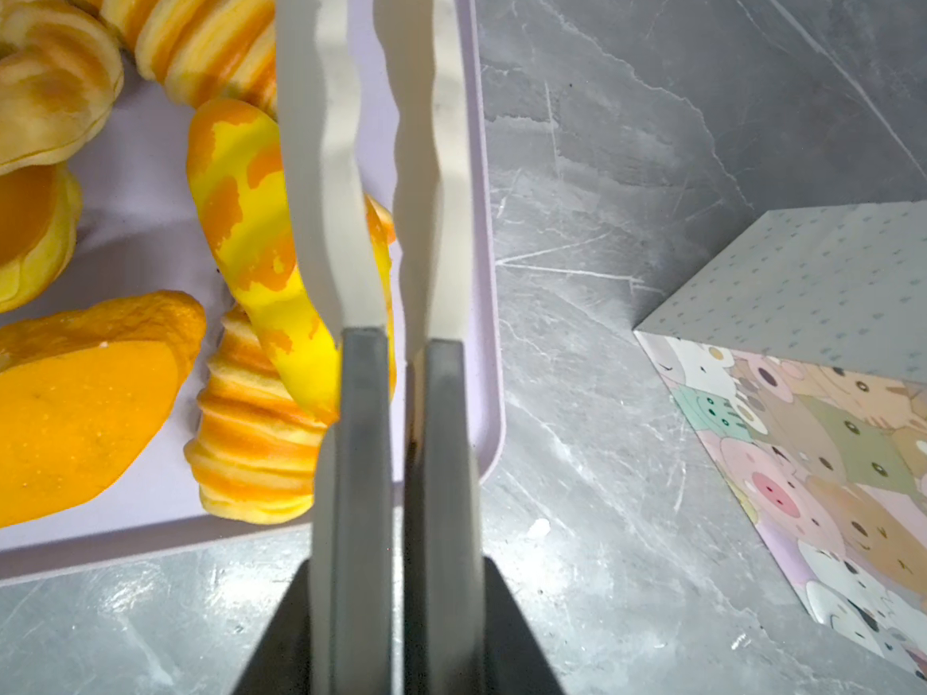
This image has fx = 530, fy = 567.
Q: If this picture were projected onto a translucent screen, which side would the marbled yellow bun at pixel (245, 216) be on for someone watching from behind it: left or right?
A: right
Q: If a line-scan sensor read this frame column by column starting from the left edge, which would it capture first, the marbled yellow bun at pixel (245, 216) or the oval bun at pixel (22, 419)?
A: the oval bun
